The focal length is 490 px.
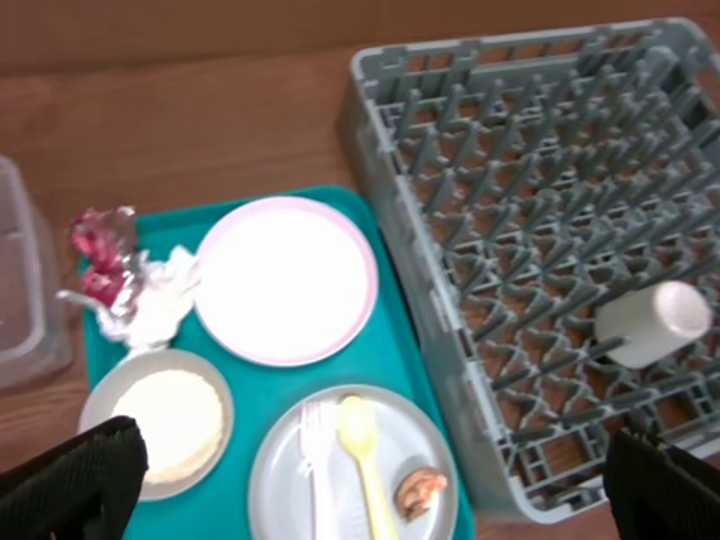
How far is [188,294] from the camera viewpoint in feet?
1.568

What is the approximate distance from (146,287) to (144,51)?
1.041 ft

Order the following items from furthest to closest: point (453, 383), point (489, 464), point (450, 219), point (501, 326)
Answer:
1. point (450, 219)
2. point (501, 326)
3. point (453, 383)
4. point (489, 464)

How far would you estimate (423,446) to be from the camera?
1.528 ft

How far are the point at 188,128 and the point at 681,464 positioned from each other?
604 millimetres

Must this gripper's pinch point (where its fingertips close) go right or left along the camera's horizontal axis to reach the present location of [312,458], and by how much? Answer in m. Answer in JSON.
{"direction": "left", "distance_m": 0.046}

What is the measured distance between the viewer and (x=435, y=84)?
60.5 centimetres

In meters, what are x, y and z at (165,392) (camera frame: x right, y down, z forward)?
(-0.176, 0.111, 0.447)

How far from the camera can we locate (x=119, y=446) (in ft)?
0.287

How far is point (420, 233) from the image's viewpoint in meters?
0.450

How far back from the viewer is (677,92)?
675 mm

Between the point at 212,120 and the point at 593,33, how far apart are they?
1.613ft

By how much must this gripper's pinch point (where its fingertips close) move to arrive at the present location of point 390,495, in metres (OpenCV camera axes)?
(0.026, 0.175, 0.353)

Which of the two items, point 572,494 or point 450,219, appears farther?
point 450,219

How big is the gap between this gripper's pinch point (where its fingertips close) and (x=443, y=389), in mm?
380

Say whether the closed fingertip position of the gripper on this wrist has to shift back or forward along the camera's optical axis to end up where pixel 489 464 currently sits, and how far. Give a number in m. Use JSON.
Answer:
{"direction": "forward", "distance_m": 0.302}

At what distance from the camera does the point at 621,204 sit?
60.7 cm

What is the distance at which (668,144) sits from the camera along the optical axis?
0.649 m

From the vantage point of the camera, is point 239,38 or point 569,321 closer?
point 569,321

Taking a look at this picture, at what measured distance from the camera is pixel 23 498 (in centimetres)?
6.5

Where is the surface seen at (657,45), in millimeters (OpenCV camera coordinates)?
(417, -314, 664)

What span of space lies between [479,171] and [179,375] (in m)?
0.405

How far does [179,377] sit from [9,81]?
41.8cm

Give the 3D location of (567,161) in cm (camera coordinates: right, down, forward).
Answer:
(26.5, -13.8, 61.1)

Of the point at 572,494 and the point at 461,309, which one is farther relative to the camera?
the point at 461,309

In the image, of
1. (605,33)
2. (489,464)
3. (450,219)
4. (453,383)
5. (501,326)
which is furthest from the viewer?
(605,33)

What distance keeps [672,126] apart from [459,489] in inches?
22.77
